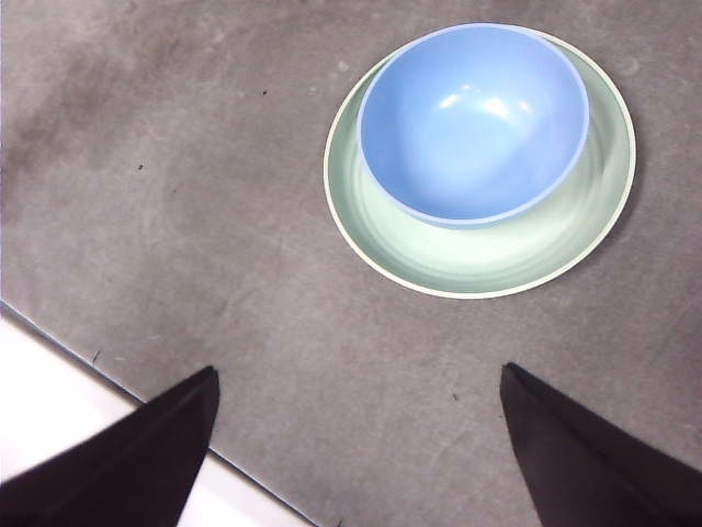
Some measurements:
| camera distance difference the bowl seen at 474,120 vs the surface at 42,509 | 29.9 centimetres |
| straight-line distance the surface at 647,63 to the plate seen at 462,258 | 19.2 centimetres |
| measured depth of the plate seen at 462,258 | 33.3 centimetres |
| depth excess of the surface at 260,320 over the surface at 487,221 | 5.6 centimetres |
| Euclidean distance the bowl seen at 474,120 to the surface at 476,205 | 6.9 centimetres |
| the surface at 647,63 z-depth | 34.9 centimetres |
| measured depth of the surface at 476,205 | 34.3 centimetres |
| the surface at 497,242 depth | 33.1 centimetres |
